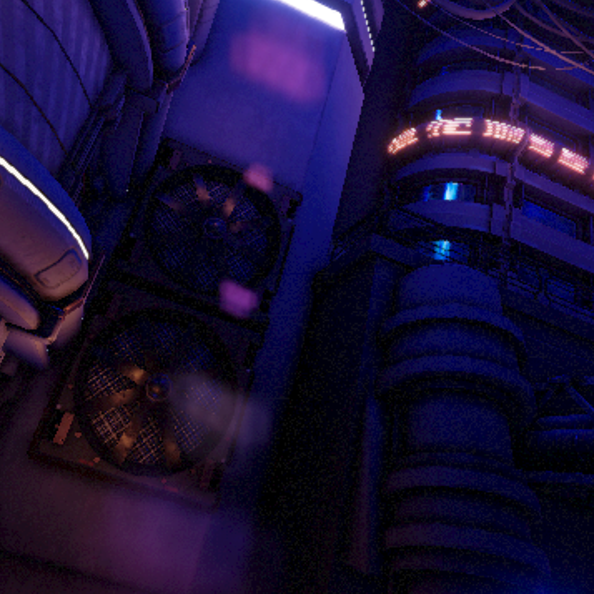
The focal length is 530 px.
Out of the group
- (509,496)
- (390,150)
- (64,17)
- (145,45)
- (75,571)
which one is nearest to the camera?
(64,17)

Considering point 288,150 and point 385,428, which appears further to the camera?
point 288,150

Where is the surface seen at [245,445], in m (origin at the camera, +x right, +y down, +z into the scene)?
(-1.41, 3.73, 14.24)

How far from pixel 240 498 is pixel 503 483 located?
6.69 metres

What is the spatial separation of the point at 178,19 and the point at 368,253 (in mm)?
7904

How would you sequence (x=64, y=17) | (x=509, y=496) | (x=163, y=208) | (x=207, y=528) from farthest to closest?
1. (x=163, y=208)
2. (x=207, y=528)
3. (x=509, y=496)
4. (x=64, y=17)

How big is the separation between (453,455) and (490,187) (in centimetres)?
1608

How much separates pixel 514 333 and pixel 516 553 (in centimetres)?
441

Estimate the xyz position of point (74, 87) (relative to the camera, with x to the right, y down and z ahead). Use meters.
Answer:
(-3.48, -3.26, 7.67)

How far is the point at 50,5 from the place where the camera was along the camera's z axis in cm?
683

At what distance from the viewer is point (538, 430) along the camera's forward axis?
1410 cm

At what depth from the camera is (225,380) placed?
43.6 ft

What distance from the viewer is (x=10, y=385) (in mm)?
11397

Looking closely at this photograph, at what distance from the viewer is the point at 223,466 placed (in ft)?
43.5

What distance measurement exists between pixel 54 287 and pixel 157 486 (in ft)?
19.9

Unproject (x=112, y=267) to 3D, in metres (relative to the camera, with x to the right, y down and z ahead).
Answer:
(-4.54, -0.76, 12.64)

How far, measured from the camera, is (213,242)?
13816 millimetres

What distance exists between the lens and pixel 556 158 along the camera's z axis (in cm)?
2414

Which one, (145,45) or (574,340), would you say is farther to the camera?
(574,340)

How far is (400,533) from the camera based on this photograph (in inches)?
411

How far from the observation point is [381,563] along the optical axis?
10981mm

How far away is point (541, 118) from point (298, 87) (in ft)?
48.3
